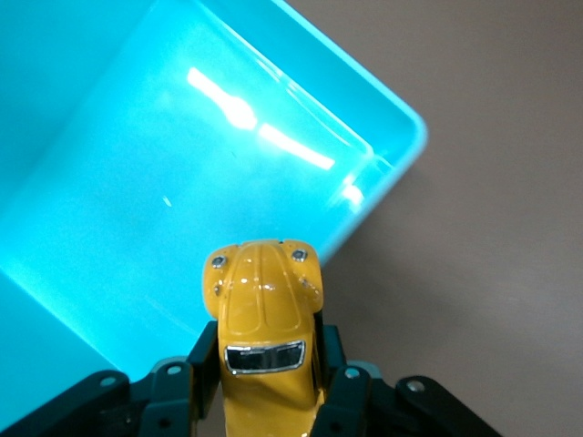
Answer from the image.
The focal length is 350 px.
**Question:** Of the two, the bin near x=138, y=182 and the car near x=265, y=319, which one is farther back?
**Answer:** The bin

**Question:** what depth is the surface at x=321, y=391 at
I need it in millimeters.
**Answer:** 138 millimeters

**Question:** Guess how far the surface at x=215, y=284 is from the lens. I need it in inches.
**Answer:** 5.5 inches

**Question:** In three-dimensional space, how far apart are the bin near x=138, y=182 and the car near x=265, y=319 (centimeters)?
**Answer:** 22.8 centimeters

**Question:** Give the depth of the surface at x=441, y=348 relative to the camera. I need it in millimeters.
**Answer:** 305 millimeters

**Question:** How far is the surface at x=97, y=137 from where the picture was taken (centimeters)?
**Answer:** 30.7 centimeters

